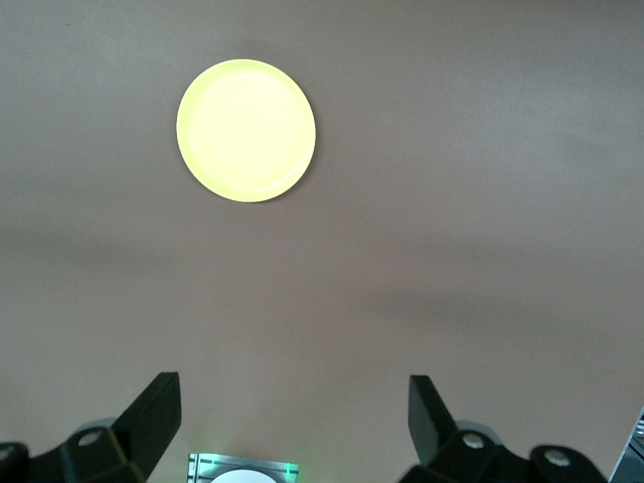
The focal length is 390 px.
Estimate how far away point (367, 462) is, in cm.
69.2
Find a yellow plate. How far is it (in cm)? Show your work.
Position in the image: (245, 118)
Edges: (246, 59), (246, 201)
Span in pixels = 201 - 59 = 142 px
Real span ≈ 18.6 cm
Distance = focal length · real span / span in pixels = 390 · 18.6 / 142 = 51.1 cm
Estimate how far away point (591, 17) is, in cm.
50.7
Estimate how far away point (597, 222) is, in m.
0.58
